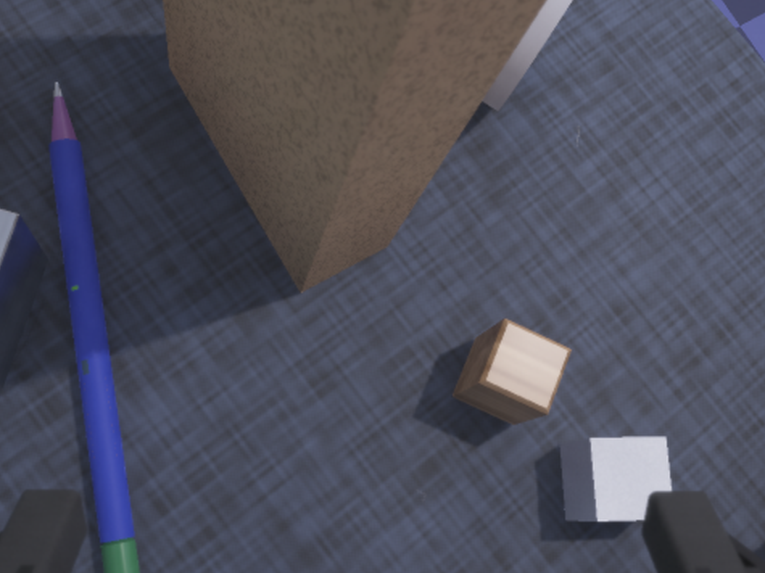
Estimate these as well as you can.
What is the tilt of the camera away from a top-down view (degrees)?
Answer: 18 degrees
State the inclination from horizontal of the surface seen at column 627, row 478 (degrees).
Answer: 0 degrees
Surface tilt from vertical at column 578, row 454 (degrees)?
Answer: 0 degrees
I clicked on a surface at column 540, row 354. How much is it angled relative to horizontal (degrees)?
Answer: 0 degrees
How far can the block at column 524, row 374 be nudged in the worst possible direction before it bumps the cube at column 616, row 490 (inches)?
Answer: 0.6 inches
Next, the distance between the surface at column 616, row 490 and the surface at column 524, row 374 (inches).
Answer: 1.6 inches
